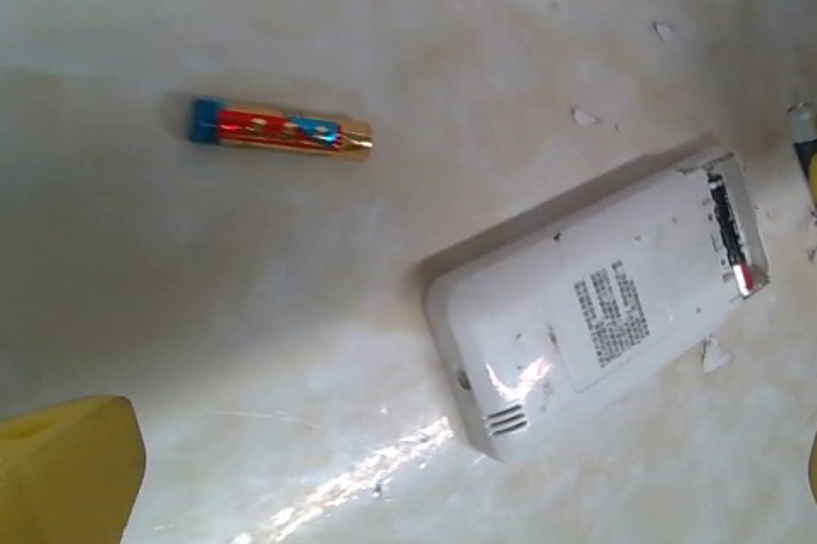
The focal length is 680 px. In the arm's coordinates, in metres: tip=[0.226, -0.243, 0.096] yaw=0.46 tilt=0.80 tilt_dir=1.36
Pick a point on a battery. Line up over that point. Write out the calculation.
Battery: at (220, 122)
Spot straight below the gripper: (292, 370)
Offset right in the picture ≈ -0.022 m
Offset up in the picture ≈ 0.055 m
Picture right, in the arm's axes = (cos(yaw), sin(yaw)) = (cos(0.46), sin(0.46)) = (0.896, 0.444)
Picture up, in the arm's axes = (-sin(yaw), cos(yaw)) = (-0.444, 0.896)
Move = offset right * picture right + offset up * picture up = -0.022 * (0.896, 0.444) + 0.055 * (-0.444, 0.896) = (-0.044, 0.040) m
Target = tip + move = (0.226, -0.243) + (-0.044, 0.040) = (0.182, -0.203) m
Length of the move = sqrt((-0.044)^2 + 0.040^2) = 0.059 m
Lined up before moving (within 0.02 m)? 0.059 >= 0.02, so no
